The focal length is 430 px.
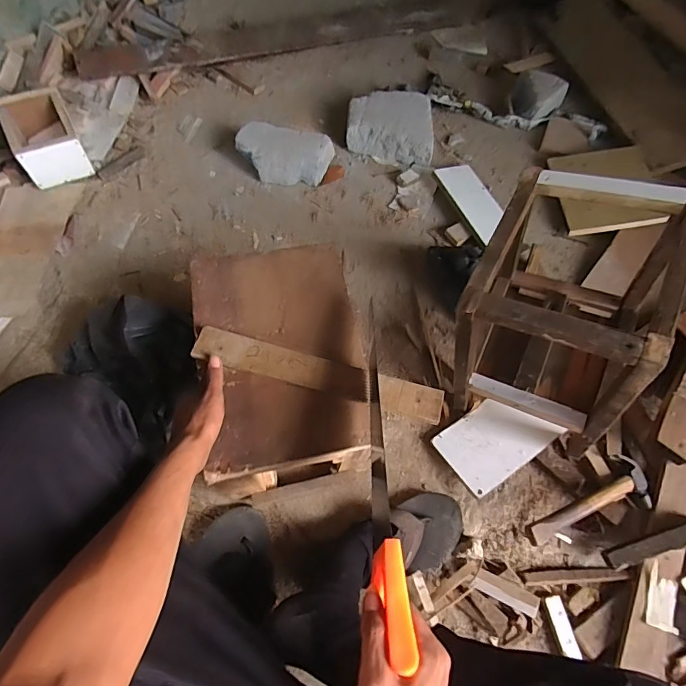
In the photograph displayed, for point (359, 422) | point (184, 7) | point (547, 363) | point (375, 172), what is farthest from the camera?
point (184, 7)

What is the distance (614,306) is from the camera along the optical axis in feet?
2.286

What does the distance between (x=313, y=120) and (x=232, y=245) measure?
437 millimetres

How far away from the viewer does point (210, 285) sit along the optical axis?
2.081ft

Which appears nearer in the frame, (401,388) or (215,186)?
(401,388)

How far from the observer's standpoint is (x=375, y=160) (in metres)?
1.051

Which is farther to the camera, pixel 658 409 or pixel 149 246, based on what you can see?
pixel 149 246

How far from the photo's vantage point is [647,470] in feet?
2.371

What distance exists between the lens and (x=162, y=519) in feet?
1.254

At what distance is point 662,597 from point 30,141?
142.8 cm

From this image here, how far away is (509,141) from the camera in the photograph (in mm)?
1079

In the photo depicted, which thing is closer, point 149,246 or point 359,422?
point 359,422

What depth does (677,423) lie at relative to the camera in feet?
2.380

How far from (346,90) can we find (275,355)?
90.5 cm

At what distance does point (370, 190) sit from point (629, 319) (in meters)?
0.593

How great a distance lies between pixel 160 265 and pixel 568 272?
85.8cm

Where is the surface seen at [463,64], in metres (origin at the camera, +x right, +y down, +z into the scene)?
(0.336, -0.775, 1.207)

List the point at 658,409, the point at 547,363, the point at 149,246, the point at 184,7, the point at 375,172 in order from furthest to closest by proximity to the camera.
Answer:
the point at 184,7 > the point at 375,172 > the point at 149,246 > the point at 658,409 > the point at 547,363

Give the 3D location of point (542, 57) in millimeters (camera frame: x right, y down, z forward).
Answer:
(557, -797, 1211)

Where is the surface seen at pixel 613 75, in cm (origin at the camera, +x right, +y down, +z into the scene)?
(72.6, -71.7, 116.4)

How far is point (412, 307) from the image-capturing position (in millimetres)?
870

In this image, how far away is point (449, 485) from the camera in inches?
28.83

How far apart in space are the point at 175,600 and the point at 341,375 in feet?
0.965
